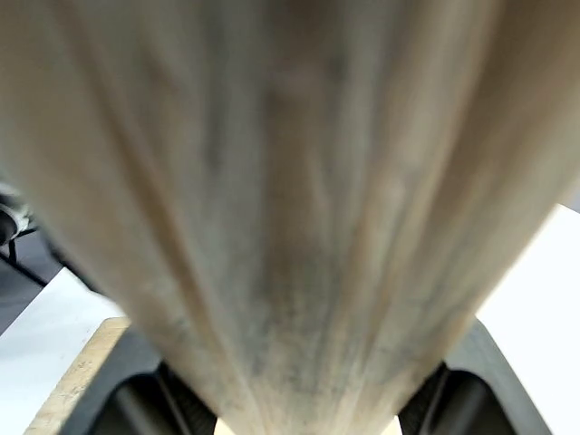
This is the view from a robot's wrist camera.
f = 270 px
Distance (the surface at (439, 284), the surface at (551, 68)) (mm):
32
camera depth of the surface at (439, 284) (mm):
46
the surface at (551, 68) z-depth (mm):
32
the surface at (114, 36) camera distance (mm):
34
farthest of the surface at (362, 95) and the surface at (536, 362):
surface at (536, 362)
farther object (the surface at (542, 356) | the surface at (173, 288)):
surface at (542, 356)
